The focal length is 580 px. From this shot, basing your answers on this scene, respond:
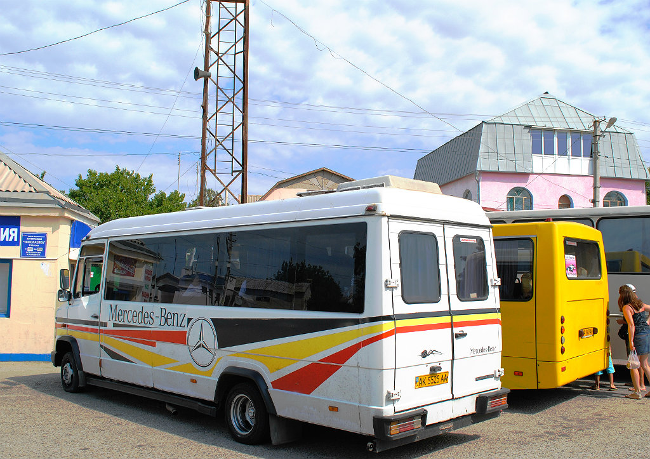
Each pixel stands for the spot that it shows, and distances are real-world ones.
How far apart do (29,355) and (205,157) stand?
7.23 m

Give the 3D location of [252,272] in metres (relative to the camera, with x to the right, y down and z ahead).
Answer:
(-0.84, 0.50, 6.76)

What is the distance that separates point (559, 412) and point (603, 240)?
4.06m

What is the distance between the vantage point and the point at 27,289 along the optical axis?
14070mm

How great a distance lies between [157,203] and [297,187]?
1255 centimetres

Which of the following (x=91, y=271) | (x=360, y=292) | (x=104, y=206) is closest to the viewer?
(x=360, y=292)

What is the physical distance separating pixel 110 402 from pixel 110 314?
1414 millimetres

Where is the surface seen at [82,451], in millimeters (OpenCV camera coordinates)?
(-2655, 2436, 6344)

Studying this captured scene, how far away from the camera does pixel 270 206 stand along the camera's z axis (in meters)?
6.83

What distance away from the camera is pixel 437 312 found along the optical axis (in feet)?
19.4

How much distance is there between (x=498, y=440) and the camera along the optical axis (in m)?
6.77

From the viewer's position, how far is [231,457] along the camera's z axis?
6145 mm

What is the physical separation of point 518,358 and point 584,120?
103 feet

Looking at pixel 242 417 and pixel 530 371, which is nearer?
pixel 242 417

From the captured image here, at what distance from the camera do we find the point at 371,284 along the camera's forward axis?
5.47 meters

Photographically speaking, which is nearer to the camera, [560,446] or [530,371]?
[560,446]

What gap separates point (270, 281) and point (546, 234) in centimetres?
422

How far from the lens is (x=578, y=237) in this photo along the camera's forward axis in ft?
29.2

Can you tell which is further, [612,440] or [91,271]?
[91,271]

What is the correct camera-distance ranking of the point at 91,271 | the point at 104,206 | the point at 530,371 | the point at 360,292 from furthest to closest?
1. the point at 104,206
2. the point at 91,271
3. the point at 530,371
4. the point at 360,292

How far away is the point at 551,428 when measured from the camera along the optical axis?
736 cm

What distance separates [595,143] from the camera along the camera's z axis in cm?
2438

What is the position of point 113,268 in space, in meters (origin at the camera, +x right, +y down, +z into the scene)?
(-3.34, 0.62, 9.15)
